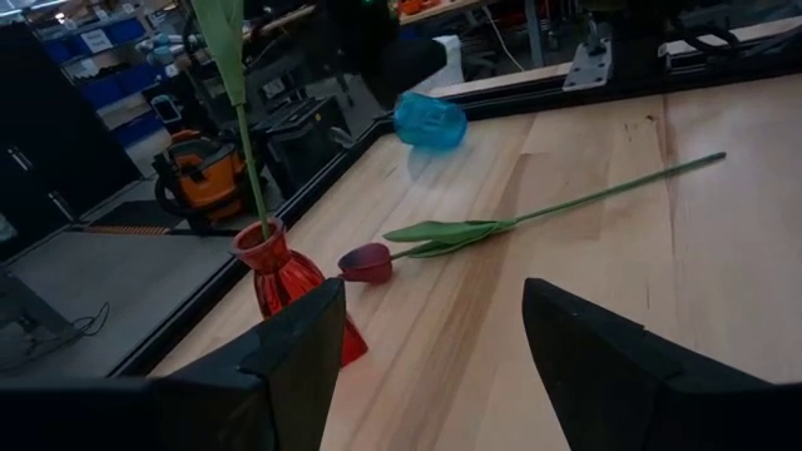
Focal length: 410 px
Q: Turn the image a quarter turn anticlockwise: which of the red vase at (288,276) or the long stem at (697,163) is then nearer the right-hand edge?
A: The red vase
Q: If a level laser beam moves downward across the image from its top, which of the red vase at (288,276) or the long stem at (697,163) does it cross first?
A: The long stem
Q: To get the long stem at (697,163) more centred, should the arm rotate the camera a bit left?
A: No
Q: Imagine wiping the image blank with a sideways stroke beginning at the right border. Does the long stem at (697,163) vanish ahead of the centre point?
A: Yes
